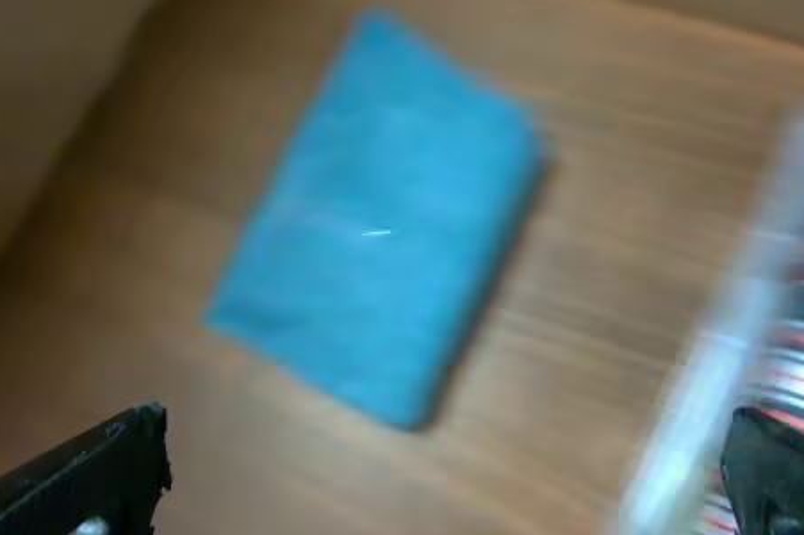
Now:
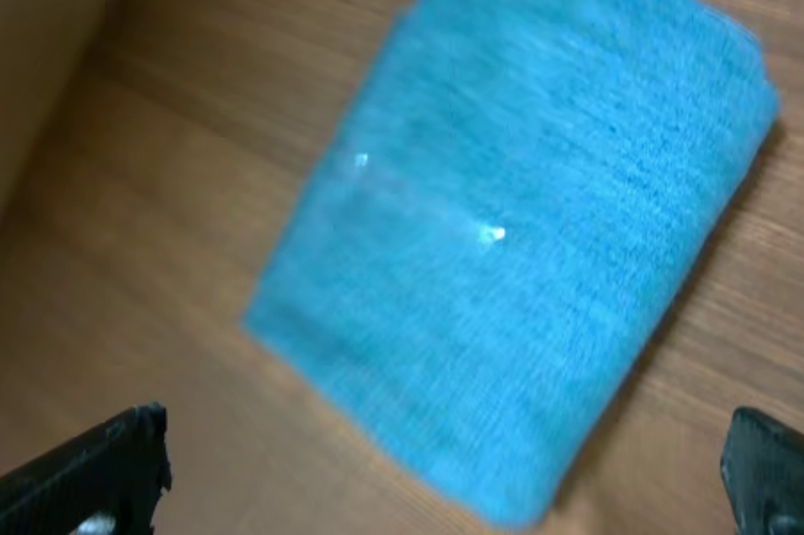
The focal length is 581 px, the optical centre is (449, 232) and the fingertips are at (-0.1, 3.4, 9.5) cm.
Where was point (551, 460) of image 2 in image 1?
[429, 376]
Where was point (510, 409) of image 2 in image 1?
[398, 345]
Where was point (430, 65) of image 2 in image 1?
[328, 132]
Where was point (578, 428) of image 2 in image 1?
[443, 351]
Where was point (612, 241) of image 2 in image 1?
[454, 230]
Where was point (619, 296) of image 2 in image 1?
[460, 265]
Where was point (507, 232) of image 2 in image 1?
[388, 232]
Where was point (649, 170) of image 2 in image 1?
[470, 186]
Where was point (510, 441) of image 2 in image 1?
[400, 367]
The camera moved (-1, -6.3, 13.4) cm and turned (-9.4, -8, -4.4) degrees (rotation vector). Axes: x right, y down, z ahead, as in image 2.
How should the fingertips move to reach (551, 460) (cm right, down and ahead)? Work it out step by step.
Same point in image 1: (429, 376)
Lens distortion: small
With the camera's turn undone = (429, 376) rotated by (9.4, 8, 4.4) degrees = (503, 279)
Shift in y = 279 − 460 = -181 px
Pixels from centre = 279 − 232 = 47 px
Depth = (focal length × move down − pixels from centre × move ahead) ÷ shift = (581 × (-6.3) − 47 × 13.4) ÷ (-181) = (-3660.3 − 629.8) ÷ (-181) = -4290.1 ÷ (-181) = 23.7 cm
Right of the camera = (x − centre x) × depth ÷ focal length = (551 − 449) × 23.7 ÷ 581 = 4.2 cm
Down from the camera = (y − centre y) × depth ÷ focal length = (460 − 232) × 23.7 ÷ 581 = 9.3 cm
From the fingertips = (right, down, depth) − fingertips = (4.2, 9.3, 23.7) − (-0.1, 3.4, 9.5) = (4.3, 5.9, 14.2) cm
Would closing now pinch that exact spot? no
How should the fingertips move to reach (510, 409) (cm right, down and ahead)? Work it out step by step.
Same point in image 1: (398, 345)
Lens distortion: small
With the camera's turn undone = (398, 345) rotated by (9.4, 8, 4.4) degrees = (475, 247)
Shift in y = 247 − 409 = -162 px
Pixels from centre = 247 − 232 = 15 px
Depth = (focal length × move down − pixels from centre × move ahead) ÷ shift = (581 × (-6.3) − 15 × 13.4) ÷ (-162) = (-3660.3 − 201) ÷ (-162) = -3861.3 ÷ (-162) = 23.8 cm
Right of the camera = (x − centre x) × depth ÷ focal length = (510 − 449) × 23.8 ÷ 581 = 2.5 cm
Down from the camera = (y − centre y) × depth ÷ focal length = (409 − 232) × 23.8 ÷ 581 = 7.3 cm
From the fingertips = (right, down, depth) − fingertips = (2.5, 7.3, 23.8) − (-0.1, 3.4, 9.5) = (2.6, 3.9, 14.3) cm
Would closing now pinch that exact spot? no
